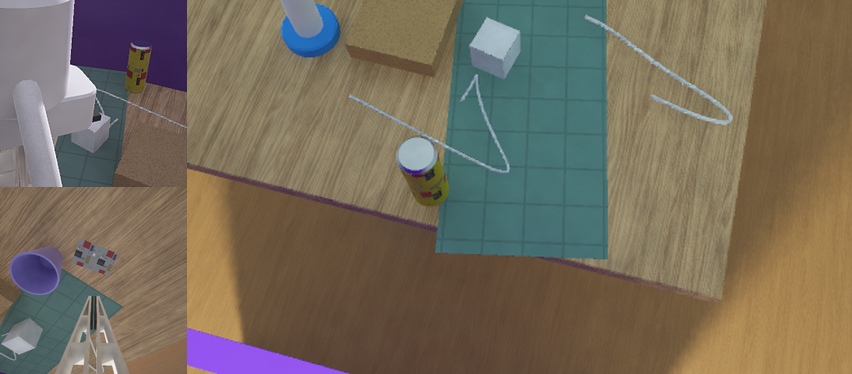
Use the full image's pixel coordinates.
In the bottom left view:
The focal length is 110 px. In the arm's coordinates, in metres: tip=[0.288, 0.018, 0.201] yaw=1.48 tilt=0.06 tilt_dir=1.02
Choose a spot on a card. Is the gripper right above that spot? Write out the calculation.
Card: at (94, 257)
Where the gripper would land: (90, 258)
Gap right in the picture: about 0.007 m
Gap up in the picture: about 0.003 m
Picture right, in the arm's axes = (cos(yaw), sin(yaw)) = (cos(1.48), sin(1.48)) = (0.091, 0.996)
Picture up, in the arm's axes = (-sin(yaw), cos(yaw)) = (-0.996, 0.091)
Move = gap right * picture right + gap up * picture up = 0.007 * (0.091, 0.996) + 0.003 * (-0.996, 0.091) = (-0.002, 0.007) m
Goal = tip + move = (0.288, 0.018) + (-0.002, 0.007) = (0.286, 0.025) m
Length of the move = sqrt((-0.002)^2 + 0.007^2) = 0.007 m
Lined up (within 0.02 m)? 0.007 < 0.02, so yes
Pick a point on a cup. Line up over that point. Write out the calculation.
Cup: at (37, 270)
Where the gripper would land: (90, 258)
Gap right in the picture: about -0.103 m
Gap up in the picture: about -0.013 m
Picture right, in the arm's axes = (cos(yaw), sin(yaw)) = (cos(1.48), sin(1.48)) = (0.091, 0.996)
Picture up, in the arm's axes = (-sin(yaw), cos(yaw)) = (-0.996, 0.091)
Move = gap right * picture right + gap up * picture up = -0.103 * (0.091, 0.996) + (-0.013) * (-0.996, 0.091) = (0.004, -0.104) m
Goal = tip + move = (0.288, 0.018) + (0.004, -0.104) = (0.292, -0.086) m
Length of the move = sqrt(0.004^2 + (-0.104)^2) = 0.104 m
Lined up before the move (within 0.02 m)? 0.104 >= 0.02, so no
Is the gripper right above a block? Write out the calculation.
Block: at (23, 336)
Where the gripper would land: (90, 258)
Gap right in the picture: about -0.167 m
Gap up in the picture: about -0.178 m
Picture right, in the arm's axes = (cos(yaw), sin(yaw)) = (cos(1.48), sin(1.48)) = (0.091, 0.996)
Picture up, in the arm's axes = (-sin(yaw), cos(yaw)) = (-0.996, 0.091)
Move = gap right * picture right + gap up * picture up = -0.167 * (0.091, 0.996) + (-0.178) * (-0.996, 0.091) = (0.162, -0.183) m
Goal = tip + move = (0.288, 0.018) + (0.162, -0.183) = (0.450, -0.165) m
Length of the move = sqrt(0.162^2 + (-0.183)^2) = 0.244 m
Lined up (within 0.02 m)? 0.244 >= 0.02, so no
